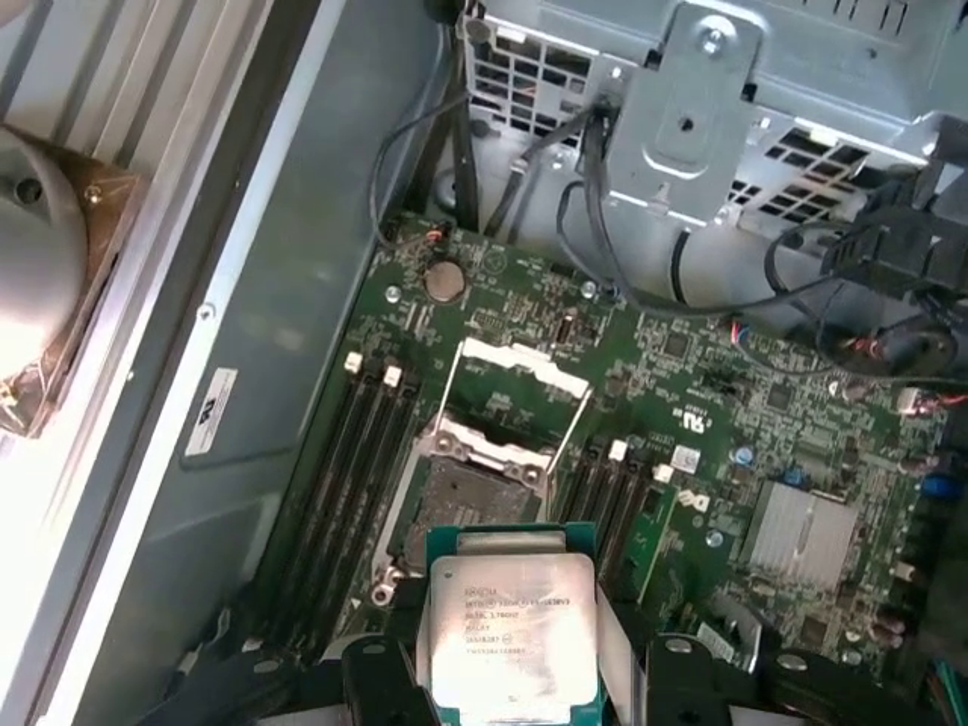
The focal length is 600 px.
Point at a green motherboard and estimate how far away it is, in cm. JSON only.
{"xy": [734, 480], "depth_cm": 30.1}
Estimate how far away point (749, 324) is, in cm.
31.7
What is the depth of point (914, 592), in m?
0.29
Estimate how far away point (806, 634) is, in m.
0.30
